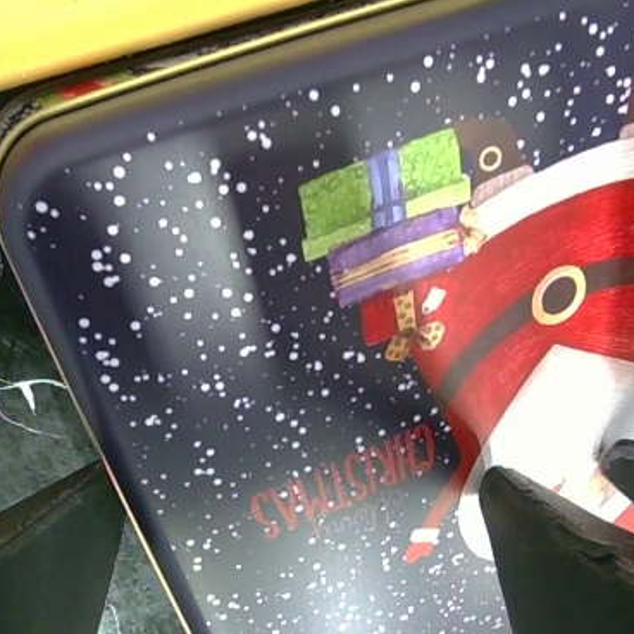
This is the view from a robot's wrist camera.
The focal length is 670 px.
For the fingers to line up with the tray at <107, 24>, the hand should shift 41 mm to the left.
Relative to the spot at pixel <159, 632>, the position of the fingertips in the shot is higher.
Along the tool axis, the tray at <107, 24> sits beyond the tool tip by 63 mm.
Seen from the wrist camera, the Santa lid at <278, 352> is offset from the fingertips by 4 mm to the left.
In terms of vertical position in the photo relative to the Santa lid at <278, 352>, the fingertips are further down.
